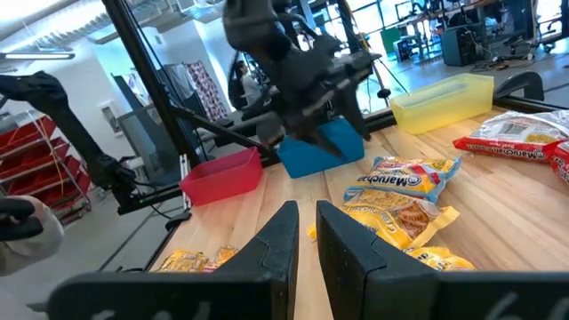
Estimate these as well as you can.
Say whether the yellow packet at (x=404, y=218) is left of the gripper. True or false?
False.
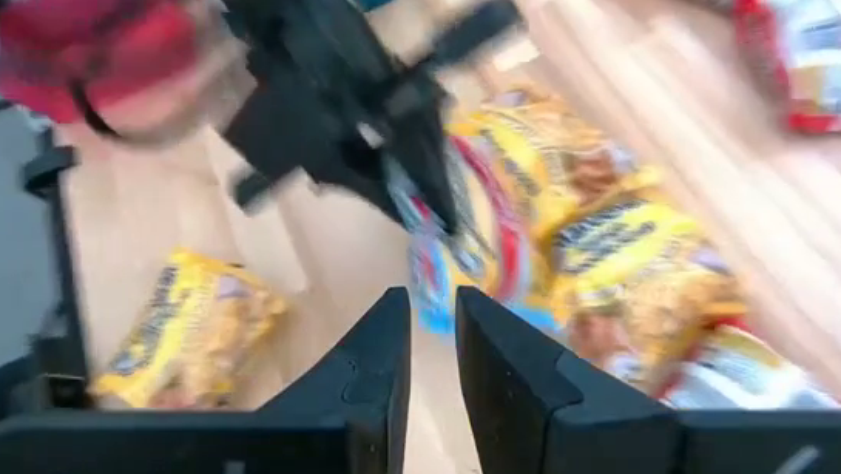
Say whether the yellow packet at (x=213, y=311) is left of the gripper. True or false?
True.
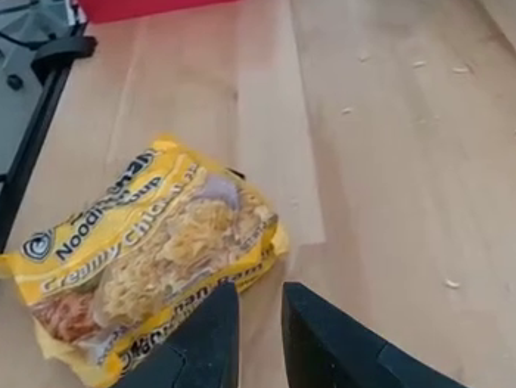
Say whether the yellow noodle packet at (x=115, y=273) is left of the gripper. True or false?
True.
